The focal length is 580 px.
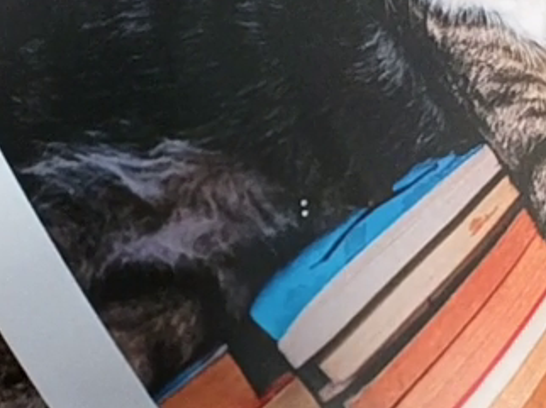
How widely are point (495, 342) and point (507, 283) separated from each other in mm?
17

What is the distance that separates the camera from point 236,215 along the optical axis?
12.0 centimetres

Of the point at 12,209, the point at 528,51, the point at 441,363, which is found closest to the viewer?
the point at 12,209

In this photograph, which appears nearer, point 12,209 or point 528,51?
point 12,209

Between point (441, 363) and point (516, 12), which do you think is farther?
point (516, 12)

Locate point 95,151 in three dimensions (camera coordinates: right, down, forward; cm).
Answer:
(-3.5, -1.0, 11.1)

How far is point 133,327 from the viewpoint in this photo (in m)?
0.108

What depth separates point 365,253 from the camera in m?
0.131

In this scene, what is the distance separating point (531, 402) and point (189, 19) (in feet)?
0.441

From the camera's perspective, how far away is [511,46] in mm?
169

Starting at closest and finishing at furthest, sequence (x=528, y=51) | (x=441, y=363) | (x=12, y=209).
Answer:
(x=12, y=209)
(x=441, y=363)
(x=528, y=51)

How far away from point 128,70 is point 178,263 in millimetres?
41

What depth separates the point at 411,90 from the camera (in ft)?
0.481

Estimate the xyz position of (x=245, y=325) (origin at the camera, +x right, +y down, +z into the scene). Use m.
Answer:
(-0.006, 0.025, 0.116)

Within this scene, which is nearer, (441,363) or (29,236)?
(29,236)

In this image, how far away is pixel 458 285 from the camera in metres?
0.141

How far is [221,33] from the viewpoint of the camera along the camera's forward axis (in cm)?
12.7

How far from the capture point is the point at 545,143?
0.166m

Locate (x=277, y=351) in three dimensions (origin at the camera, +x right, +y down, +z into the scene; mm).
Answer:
(1, 31, 118)

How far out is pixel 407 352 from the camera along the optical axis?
5.17 inches

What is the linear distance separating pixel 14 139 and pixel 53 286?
30mm

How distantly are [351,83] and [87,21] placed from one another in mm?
64

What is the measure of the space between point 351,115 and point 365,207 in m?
0.022
